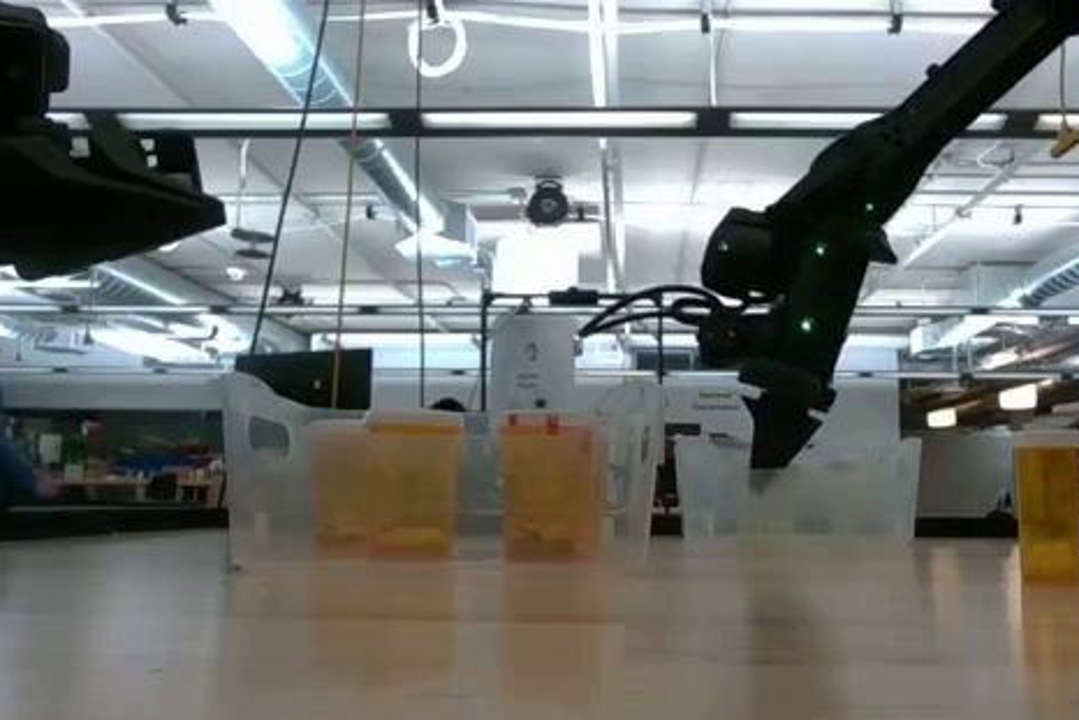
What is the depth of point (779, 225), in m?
0.615
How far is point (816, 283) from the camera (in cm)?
58.5
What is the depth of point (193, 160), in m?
0.427
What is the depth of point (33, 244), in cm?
32.9
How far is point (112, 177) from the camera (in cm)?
35.6
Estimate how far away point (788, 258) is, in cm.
62.8
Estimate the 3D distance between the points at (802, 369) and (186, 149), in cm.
39.9
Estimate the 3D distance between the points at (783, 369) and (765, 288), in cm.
13.3
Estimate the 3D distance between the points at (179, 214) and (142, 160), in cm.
7.8
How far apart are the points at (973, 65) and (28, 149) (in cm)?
56.5
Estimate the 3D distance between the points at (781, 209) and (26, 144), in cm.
47.2
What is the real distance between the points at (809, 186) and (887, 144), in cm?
6.2
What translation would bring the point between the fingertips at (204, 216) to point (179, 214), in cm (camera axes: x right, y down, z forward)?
-0.6, 0.1, -0.9
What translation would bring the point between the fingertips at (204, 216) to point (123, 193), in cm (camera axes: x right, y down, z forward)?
-2.7, -0.6, -1.5
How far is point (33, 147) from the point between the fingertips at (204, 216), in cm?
7.0
